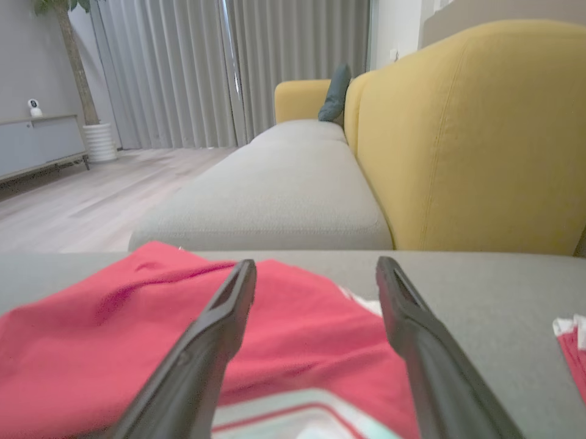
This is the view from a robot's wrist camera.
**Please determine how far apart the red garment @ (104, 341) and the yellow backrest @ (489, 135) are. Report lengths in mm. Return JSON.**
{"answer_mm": 528}

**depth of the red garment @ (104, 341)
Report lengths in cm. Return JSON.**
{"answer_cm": 23.8}

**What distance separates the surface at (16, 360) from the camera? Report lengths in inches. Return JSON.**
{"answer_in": 9.1}

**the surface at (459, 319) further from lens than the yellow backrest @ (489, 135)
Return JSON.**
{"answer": false}

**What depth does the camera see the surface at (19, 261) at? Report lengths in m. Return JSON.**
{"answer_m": 0.450}

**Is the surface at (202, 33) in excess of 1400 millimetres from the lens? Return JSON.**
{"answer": true}

